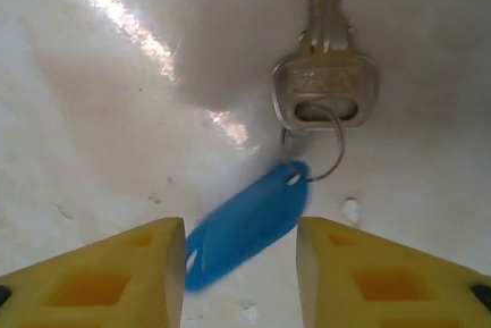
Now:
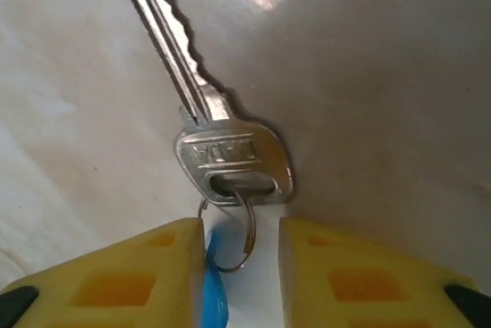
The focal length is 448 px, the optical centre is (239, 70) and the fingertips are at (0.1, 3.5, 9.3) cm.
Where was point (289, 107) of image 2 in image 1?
[396, 48]
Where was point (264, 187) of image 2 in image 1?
[346, 113]
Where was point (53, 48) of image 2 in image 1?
out of view
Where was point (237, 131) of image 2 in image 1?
[346, 62]
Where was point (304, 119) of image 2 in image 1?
[406, 59]
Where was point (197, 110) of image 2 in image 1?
[318, 40]
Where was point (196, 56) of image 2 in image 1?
out of view
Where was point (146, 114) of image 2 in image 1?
[253, 36]
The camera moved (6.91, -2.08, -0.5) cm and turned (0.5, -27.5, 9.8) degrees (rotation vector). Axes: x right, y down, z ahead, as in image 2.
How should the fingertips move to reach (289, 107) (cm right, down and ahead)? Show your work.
Same point in image 1: (396, 48)
Lens distortion: small
Corrected for the turn = (396, 48) rotated by (-0.5, 27.5, -9.8) degrees = (705, -15)
Shift in x = 705 − 289 = 416 px
Pixels from centre = 705 − 239 = 466 px
Depth = (focal length × move right − pixels from centre × move ahead) / shift = (448 × 6.91 − 466 × (-0.5)) / 416 = (3095.68 − (-233)) / 416 = 3328.68 / 416 = 8.0 cm
Right of the camera = (x − centre x) × depth / focal length = (289 − 239) × 8.0 / 448 = 0.9 cm
Down from the camera = (y − centre y) × depth / focal length = (107 − 70) × 8.0 / 448 = 0.7 cm
From the fingertips = (right, down, depth) − fingertips = (0.9, 0.7, 8.0) − (0.1, 3.5, 9.3) = (0.8, -2.8, -1.3) cm
Between the fingers? no
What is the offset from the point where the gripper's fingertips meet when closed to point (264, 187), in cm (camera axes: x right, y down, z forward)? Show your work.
Same point in image 1: (346, 113)
Lens distortion: small
Corrected for the turn = (346, 113) rotated by (-0.5, 27.5, -9.8) degrees = (636, 83)
Shift in x = 636 − 264 = 372 px
Pixels from centre = 636 − 239 = 397 px
Depth = (focal length × move right − pixels from centre × move ahead) / shift = (448 × 6.91 − 397 × (-0.5)) / 372 = (3095.68 − (-198.5)) / 372 = 3294.18 / 372 = 8.9 cm
Right of the camera = (x − centre x) × depth / focal length = (264 − 239) × 8.9 / 448 = 0.5 cm
Down from the camera = (y − centre y) × depth / focal length = (187 − 70) × 8.9 / 448 = 2.3 cm
From the fingertips = (right, down, depth) − fingertips = (0.5, 2.3, 8.9) − (0.1, 3.5, 9.3) = (0.4, -1.2, -0.4) cm
Between the fingers? maybe
